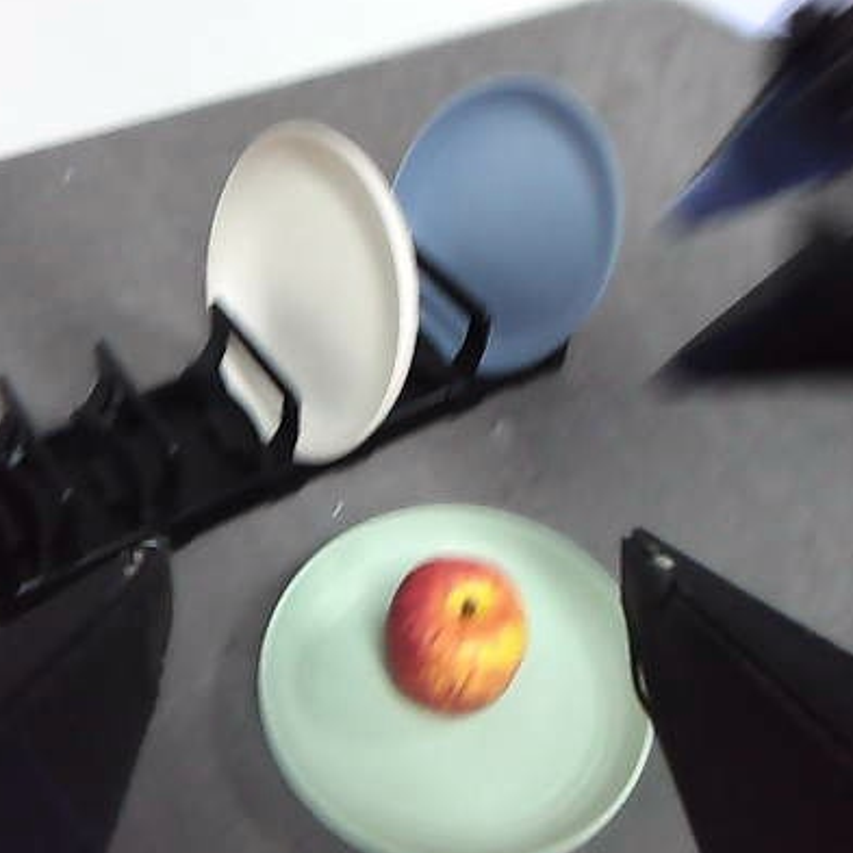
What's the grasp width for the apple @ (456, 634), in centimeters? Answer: 7.2
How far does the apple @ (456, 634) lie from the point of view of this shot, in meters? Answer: 0.480
